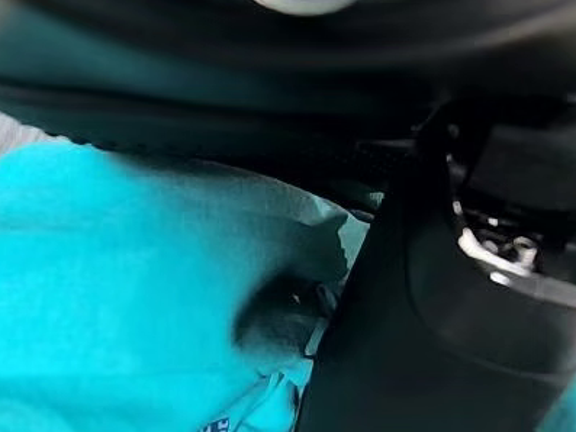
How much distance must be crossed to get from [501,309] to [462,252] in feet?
0.034

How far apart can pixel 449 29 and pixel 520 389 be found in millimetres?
53

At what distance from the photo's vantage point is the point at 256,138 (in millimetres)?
73

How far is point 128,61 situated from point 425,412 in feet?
0.225

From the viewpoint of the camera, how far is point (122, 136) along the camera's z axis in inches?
2.92

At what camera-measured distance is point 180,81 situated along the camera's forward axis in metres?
0.060

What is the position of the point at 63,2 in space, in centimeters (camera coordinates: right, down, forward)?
(-2.4, -2.3, 5.2)

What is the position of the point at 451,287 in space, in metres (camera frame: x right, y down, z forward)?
(0.024, 0.010, 0.061)

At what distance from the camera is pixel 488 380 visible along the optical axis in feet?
0.214

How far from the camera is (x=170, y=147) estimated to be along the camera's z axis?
77 mm

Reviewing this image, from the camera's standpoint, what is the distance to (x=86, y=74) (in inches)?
2.36

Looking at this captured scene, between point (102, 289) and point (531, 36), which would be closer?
point (531, 36)

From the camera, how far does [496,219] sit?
6.7 centimetres

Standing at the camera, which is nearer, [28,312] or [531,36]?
[531,36]

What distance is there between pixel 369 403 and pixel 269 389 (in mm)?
27

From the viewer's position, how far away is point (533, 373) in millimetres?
64

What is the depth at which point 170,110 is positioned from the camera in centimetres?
6.7

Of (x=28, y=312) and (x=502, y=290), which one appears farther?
(x=28, y=312)

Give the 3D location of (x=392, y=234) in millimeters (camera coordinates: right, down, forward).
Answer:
(17, 3, 70)
